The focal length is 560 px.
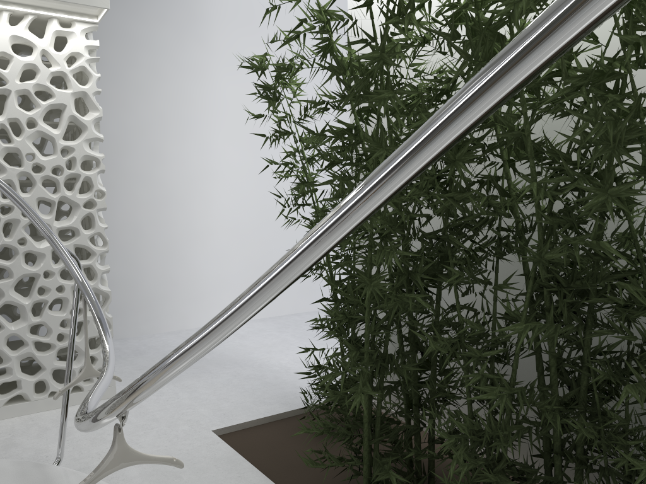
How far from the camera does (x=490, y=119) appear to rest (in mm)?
2791

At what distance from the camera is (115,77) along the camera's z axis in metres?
6.83

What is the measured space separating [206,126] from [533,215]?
577cm

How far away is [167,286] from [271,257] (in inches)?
61.4

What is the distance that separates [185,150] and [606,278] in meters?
5.99

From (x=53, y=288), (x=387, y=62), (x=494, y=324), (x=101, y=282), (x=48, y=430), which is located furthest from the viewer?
(x=101, y=282)

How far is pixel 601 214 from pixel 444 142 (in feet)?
5.28

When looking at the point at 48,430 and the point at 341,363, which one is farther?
the point at 48,430

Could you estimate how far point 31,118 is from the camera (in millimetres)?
4347

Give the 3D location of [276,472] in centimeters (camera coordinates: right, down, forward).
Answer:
(-28, 142, 343)

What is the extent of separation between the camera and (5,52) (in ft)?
13.9

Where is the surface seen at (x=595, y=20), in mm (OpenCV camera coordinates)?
(318, -259, 653)

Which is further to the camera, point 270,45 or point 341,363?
point 270,45

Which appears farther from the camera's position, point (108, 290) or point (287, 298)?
point (287, 298)

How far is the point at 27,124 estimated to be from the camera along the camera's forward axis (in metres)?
4.60

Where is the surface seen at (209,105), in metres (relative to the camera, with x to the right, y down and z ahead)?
(-1.53, -1.83, 7.49)

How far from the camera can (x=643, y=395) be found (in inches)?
78.8

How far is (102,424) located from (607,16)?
162 cm

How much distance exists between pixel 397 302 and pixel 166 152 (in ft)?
17.5

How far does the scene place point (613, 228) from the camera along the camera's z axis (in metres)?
2.78

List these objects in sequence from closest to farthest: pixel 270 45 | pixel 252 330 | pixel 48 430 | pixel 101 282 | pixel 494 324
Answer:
pixel 494 324, pixel 48 430, pixel 101 282, pixel 252 330, pixel 270 45

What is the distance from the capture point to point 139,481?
10.7 feet

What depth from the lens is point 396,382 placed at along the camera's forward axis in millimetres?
2961
